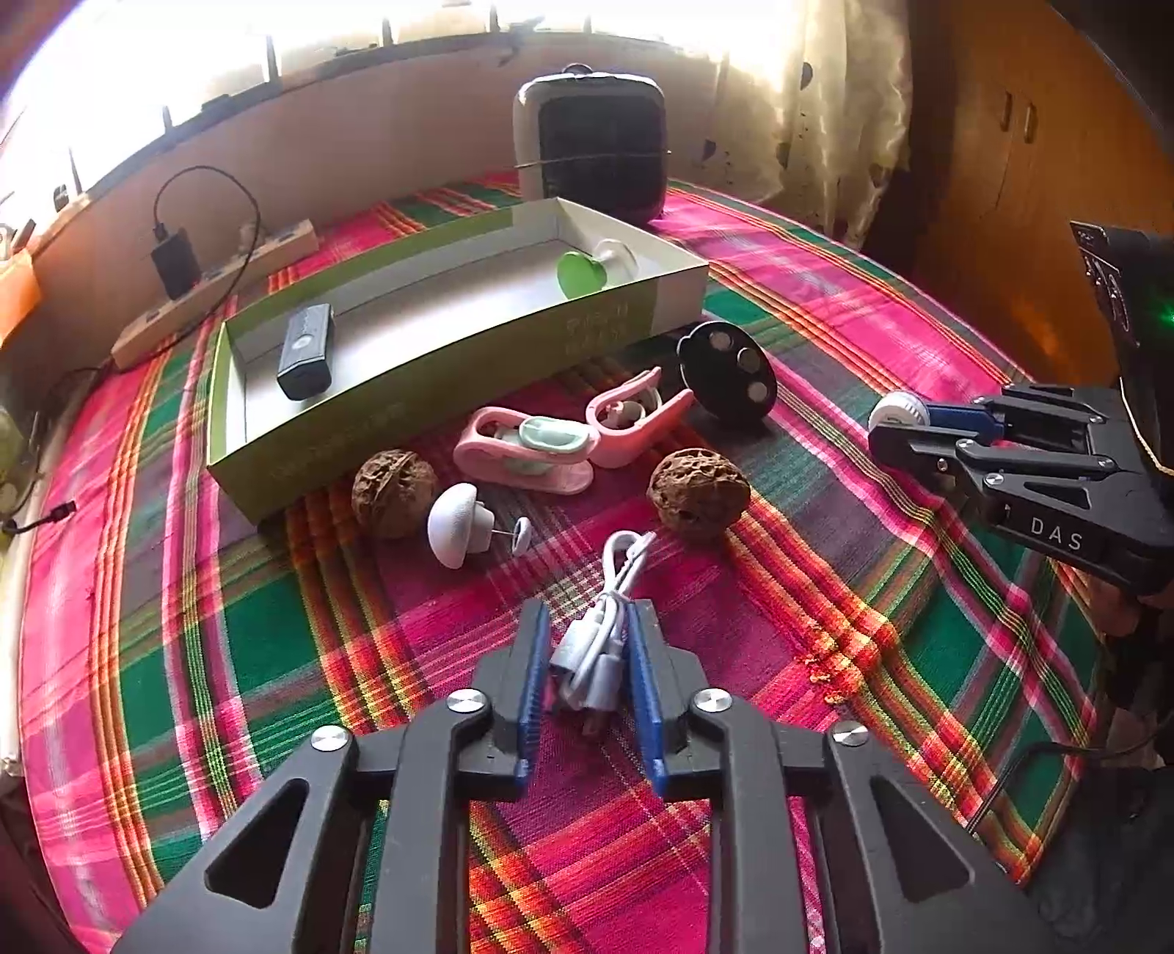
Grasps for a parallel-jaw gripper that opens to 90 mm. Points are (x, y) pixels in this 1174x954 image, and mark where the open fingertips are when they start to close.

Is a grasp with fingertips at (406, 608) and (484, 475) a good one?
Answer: No

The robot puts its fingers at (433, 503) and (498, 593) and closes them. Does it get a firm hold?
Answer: Yes

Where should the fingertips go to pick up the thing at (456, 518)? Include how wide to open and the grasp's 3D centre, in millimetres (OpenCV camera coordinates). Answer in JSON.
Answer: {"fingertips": [[412, 569], [511, 508]], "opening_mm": 38, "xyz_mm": [-40, 12, 139]}

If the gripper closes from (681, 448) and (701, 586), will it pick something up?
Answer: Yes

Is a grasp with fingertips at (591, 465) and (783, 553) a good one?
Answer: No

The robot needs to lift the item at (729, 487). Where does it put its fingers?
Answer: [[662, 440], [717, 598]]

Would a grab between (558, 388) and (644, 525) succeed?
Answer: No

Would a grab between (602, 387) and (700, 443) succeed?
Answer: Yes

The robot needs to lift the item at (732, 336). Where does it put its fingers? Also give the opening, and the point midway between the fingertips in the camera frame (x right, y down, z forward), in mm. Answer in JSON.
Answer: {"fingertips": [[585, 395], [710, 440]], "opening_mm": 54, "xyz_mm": [23, -32, 174]}

